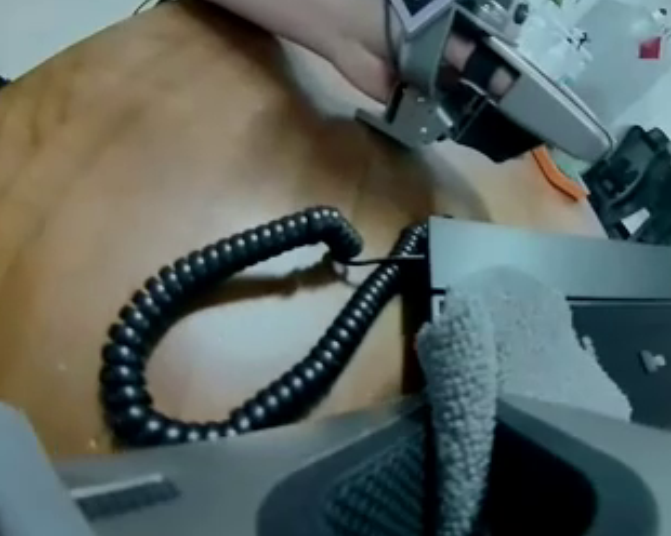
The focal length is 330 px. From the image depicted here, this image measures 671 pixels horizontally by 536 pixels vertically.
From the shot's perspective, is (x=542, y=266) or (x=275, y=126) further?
(x=275, y=126)

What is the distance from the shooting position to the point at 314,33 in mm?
219

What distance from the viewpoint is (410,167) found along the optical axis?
0.247 metres

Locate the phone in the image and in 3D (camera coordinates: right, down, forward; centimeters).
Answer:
(633, 336), at (14.3, 4.1, 11.7)

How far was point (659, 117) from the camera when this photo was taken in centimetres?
171.7

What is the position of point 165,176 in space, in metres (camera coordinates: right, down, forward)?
(-0.080, -0.039, 0.153)

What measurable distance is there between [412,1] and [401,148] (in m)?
0.117

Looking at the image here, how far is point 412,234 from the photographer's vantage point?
177 millimetres

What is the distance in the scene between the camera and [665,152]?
114.7cm

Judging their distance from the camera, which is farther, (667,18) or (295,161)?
(667,18)

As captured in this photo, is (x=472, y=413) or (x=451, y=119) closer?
(x=472, y=413)

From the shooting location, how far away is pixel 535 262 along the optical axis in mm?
148

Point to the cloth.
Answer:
[466,390]

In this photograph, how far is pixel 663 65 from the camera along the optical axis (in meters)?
1.203

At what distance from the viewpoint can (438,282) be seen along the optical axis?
0.145m

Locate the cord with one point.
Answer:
(139,323)

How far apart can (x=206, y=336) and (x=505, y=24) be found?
25.7cm

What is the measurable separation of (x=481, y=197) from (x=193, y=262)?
0.245 metres

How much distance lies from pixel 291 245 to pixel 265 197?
1.91 inches

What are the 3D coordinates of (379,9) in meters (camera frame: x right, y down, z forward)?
(0.017, -0.174, 0.185)
